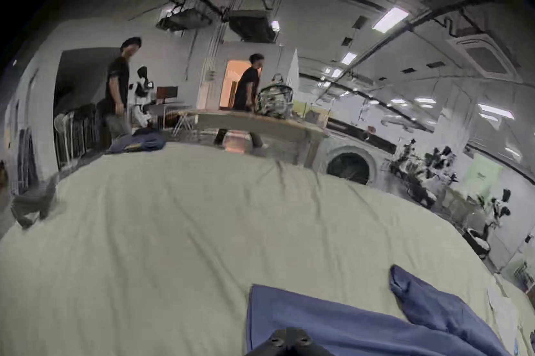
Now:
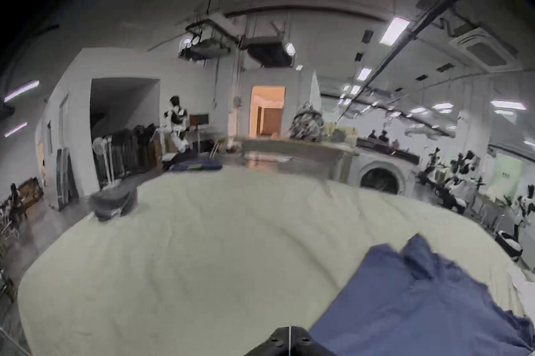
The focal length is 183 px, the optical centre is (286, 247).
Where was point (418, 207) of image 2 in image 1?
[392, 205]
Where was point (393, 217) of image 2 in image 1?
[361, 217]
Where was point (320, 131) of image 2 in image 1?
[288, 107]
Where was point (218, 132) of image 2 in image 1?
[186, 106]
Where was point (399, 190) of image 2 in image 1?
[370, 180]
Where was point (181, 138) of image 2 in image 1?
[144, 112]
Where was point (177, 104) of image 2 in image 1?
[144, 76]
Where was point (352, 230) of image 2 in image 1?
[301, 240]
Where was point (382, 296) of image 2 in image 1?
out of view
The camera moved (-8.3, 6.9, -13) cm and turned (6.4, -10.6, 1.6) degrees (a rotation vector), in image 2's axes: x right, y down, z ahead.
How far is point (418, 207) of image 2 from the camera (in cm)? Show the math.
Same point in image 1: (392, 205)
Lens distortion: too large to triangulate
Depth by eye ≈ 74.9 cm
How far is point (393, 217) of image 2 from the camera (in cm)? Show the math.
Same point in image 1: (361, 217)
Lens distortion: too large to triangulate
Depth by eye ≈ 58.7 cm
